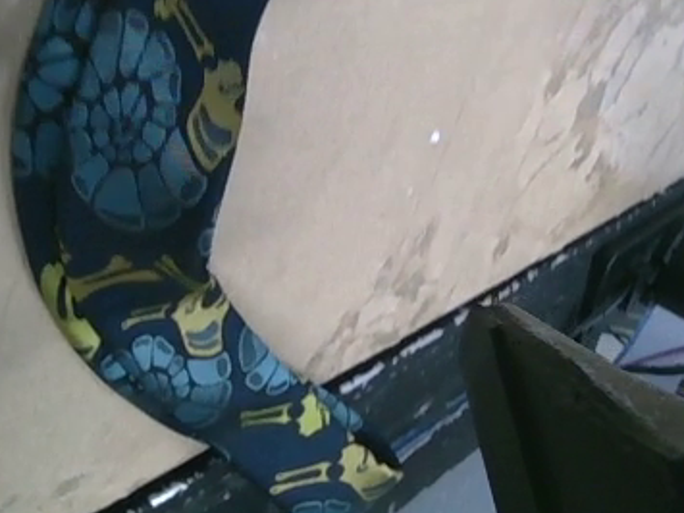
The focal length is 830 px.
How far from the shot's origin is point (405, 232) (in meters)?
0.310

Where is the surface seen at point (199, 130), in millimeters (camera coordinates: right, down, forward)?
(-30, -26, 168)

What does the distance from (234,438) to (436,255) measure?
122 mm

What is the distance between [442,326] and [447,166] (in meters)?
0.092

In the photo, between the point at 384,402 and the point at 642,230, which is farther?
the point at 642,230

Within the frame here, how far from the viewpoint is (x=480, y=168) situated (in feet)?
1.077

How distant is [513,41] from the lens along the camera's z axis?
0.298 meters

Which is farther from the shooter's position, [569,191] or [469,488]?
[469,488]

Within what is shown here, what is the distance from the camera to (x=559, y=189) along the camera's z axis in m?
0.405

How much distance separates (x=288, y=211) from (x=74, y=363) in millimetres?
76

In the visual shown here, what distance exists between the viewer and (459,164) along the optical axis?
31.4cm

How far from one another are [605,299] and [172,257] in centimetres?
37.1

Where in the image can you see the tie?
(145, 97)

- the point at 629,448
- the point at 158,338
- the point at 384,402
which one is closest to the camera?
the point at 629,448

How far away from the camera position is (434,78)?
27.1 cm

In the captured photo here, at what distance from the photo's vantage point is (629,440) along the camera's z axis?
3.83 inches

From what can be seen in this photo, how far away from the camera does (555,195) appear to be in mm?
401

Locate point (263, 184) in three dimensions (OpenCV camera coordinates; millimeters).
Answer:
(-23, -21, 232)
